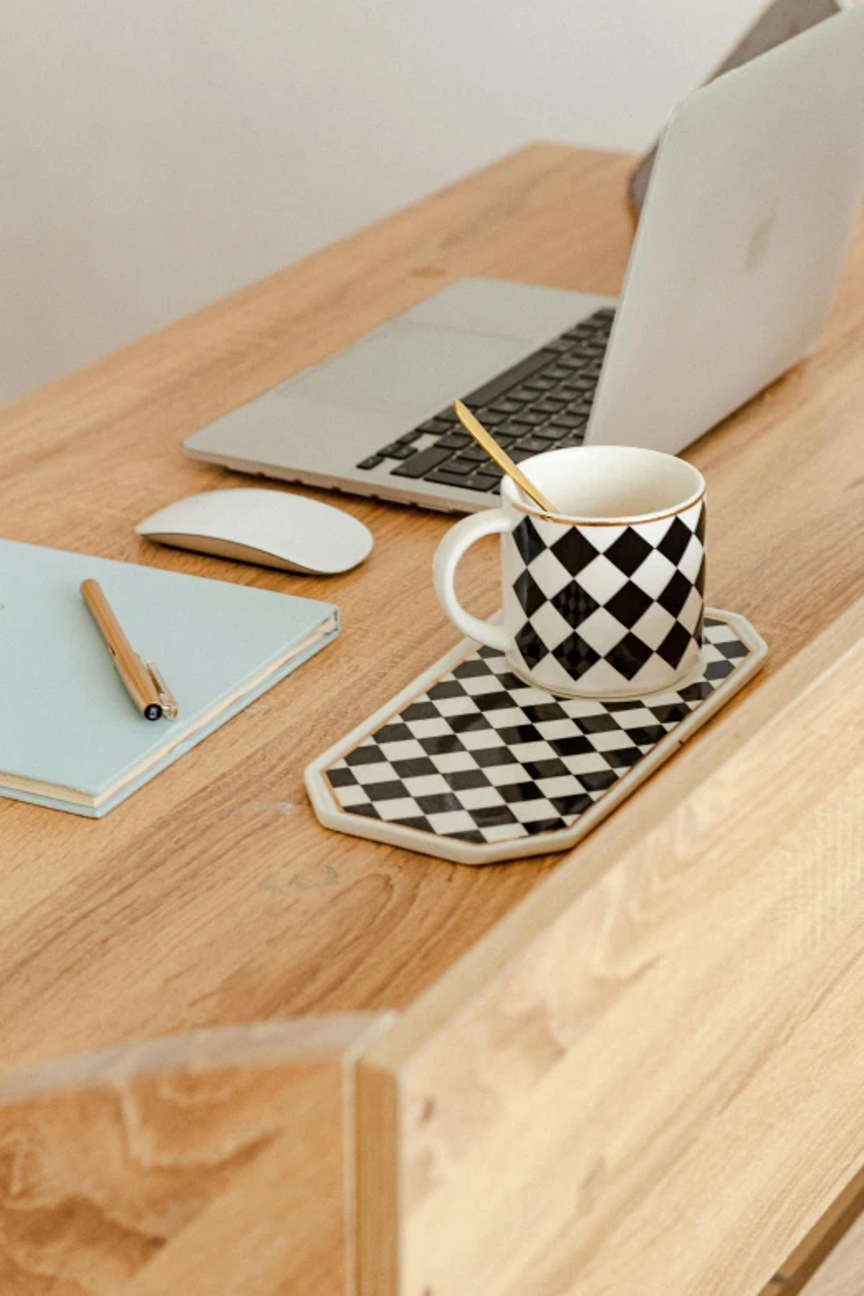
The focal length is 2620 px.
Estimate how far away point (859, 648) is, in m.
0.874
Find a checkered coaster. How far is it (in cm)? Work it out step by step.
Location: (512, 747)
Edges: (336, 796), (747, 654)
Size in pixels = sqrt((747 - 336)^2 + (796 - 654)^2) = 435 px
Physical size: about 16.5 cm
Distance from the camera = focal length * physical size / size in pixels = 2620 * 16.5 / 435 = 99.4 cm
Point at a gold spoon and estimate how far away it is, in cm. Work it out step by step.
Location: (500, 456)
Edges: (454, 401), (552, 512)
Size in pixels = sqrt((552 - 454)^2 + (512 - 401)^2) = 148 px
Physical size: about 5.8 cm
Distance from the camera = focal length * physical size / size in pixels = 2620 * 5.8 / 148 = 102.7 cm
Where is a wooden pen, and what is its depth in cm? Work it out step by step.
Location: (129, 659)
Edges: (81, 581), (168, 719)
Size in pixels = sqrt((168 - 81)^2 + (719 - 581)^2) = 163 px
Physical size: about 6.5 cm
Distance from the camera = focal length * physical size / size in pixels = 2620 * 6.5 / 163 = 104.5 cm
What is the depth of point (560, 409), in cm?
132.1
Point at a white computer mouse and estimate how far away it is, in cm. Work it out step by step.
Location: (264, 530)
Edges: (141, 522), (371, 543)
Size in pixels = sqrt((371 - 141)^2 + (543 - 522)^2) = 231 px
Physical size: about 10.4 cm
Distance from the camera = focal length * physical size / size in pixels = 2620 * 10.4 / 231 = 118.0 cm
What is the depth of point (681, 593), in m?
1.021
